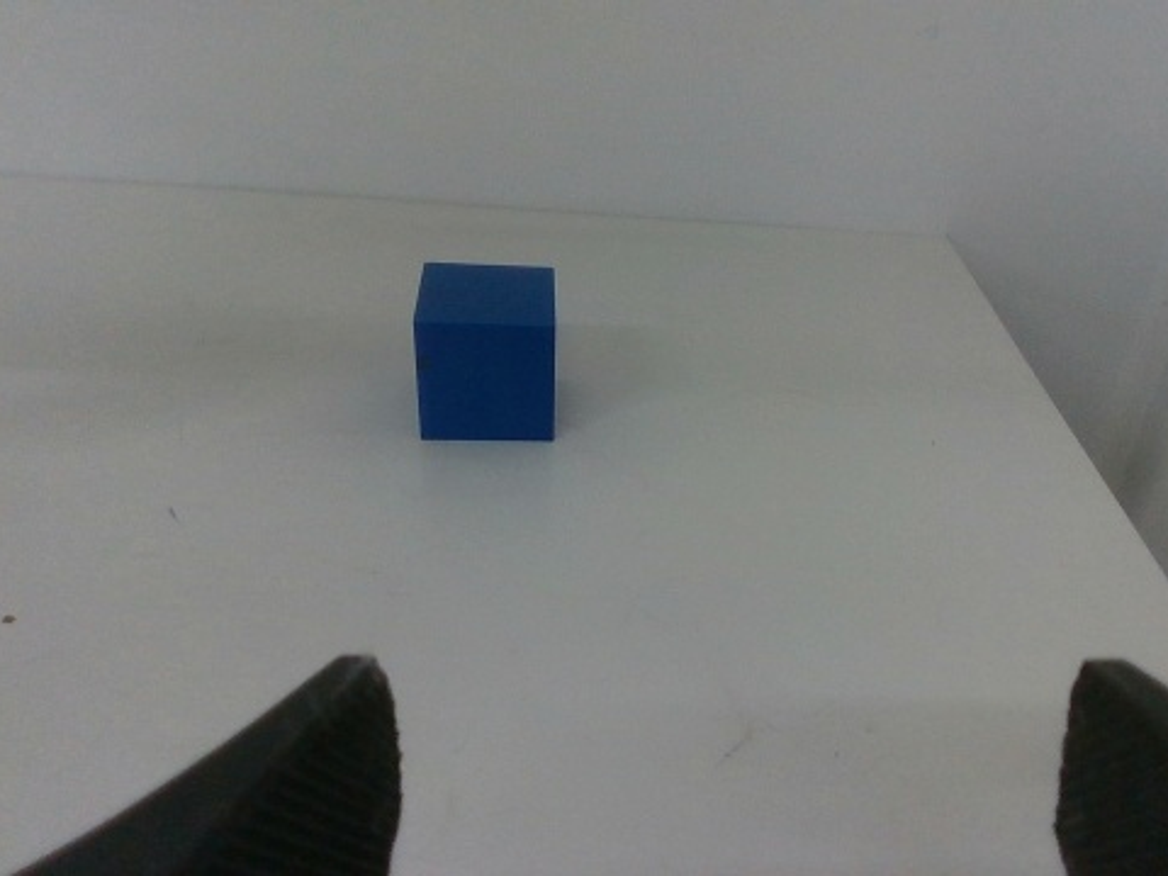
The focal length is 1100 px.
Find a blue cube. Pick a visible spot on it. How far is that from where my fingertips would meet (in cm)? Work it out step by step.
Where the fingertips would meet: at (730, 740), depth ≈ 11.9 cm
Blue cube: at (487, 302), depth ≈ 42.1 cm
Ahead = object depth − fingertip depth = 42.1 − 11.9 = 30.2 cm
Right of the fingertips ≈ -7.4 cm
Down from the fingertips ≈ -8.6 cm
Straight-line distance = √(ahead² + right² + down²) = √(30.2² + (-7.4)² + (-8.6)²) = 32.3 cm
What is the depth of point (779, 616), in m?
0.354
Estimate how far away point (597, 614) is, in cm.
34.8
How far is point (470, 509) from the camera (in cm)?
39.1
